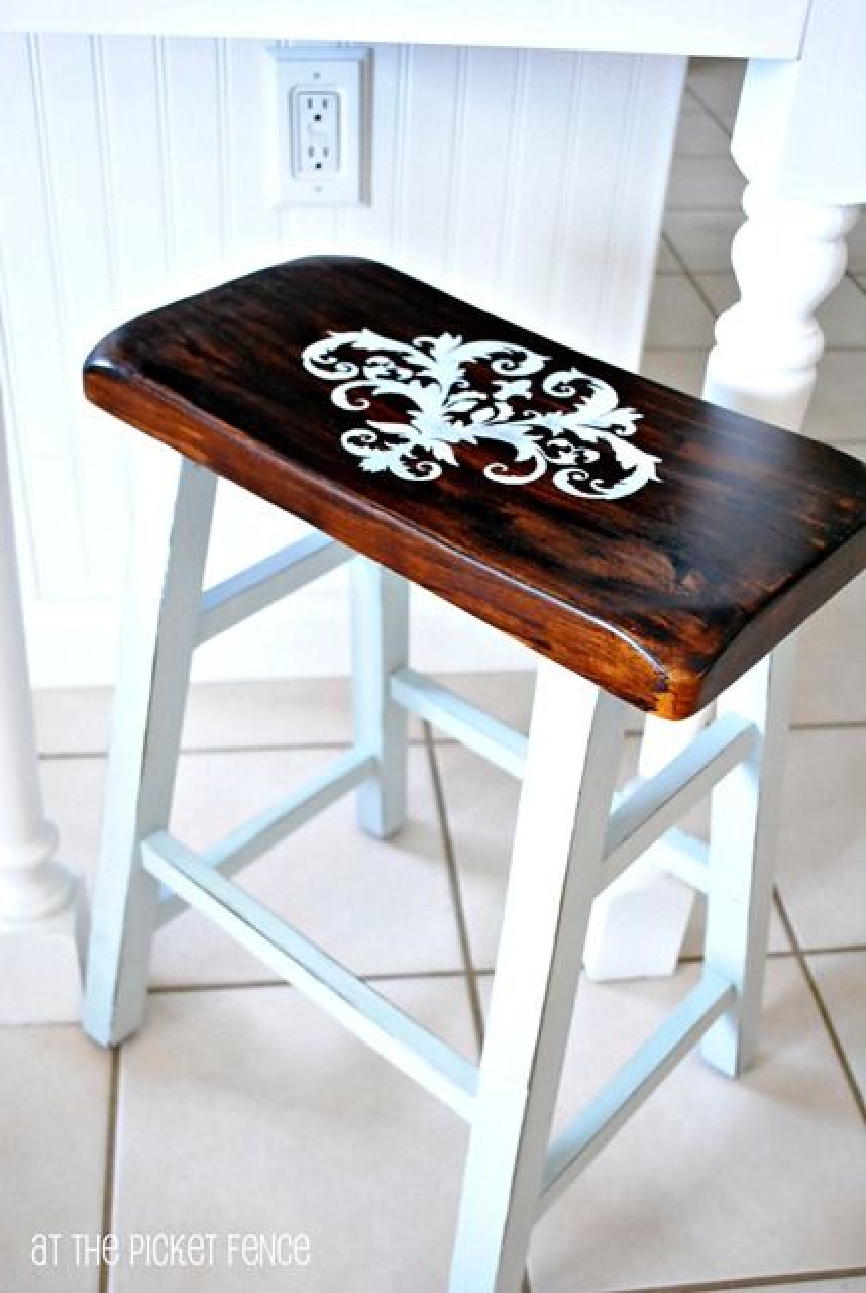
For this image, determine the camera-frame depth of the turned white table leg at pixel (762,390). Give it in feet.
4.9 ft

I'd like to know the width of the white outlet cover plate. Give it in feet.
0.2 ft

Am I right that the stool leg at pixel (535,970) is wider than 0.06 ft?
yes

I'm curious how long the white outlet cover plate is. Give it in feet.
0.4 ft

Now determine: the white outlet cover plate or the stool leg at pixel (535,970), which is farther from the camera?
the white outlet cover plate

